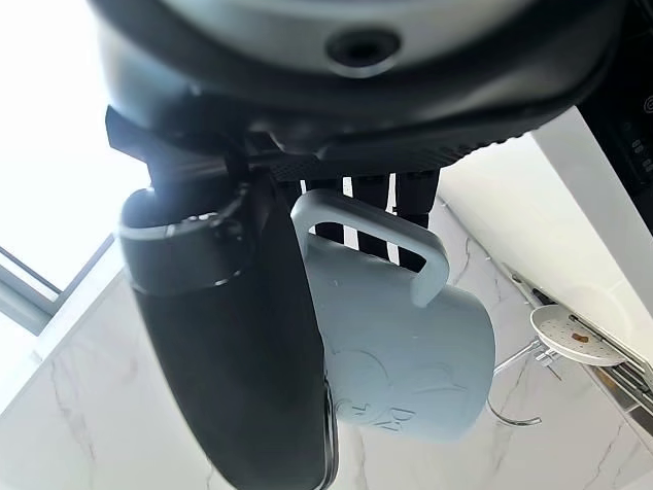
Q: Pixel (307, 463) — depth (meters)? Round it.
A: 0.08
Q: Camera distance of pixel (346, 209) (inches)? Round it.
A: 4
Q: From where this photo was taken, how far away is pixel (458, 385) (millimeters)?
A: 119
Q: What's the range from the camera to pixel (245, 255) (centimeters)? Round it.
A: 6
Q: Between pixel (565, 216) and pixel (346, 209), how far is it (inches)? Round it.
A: 12
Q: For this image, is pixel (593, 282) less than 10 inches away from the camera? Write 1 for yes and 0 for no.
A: 0
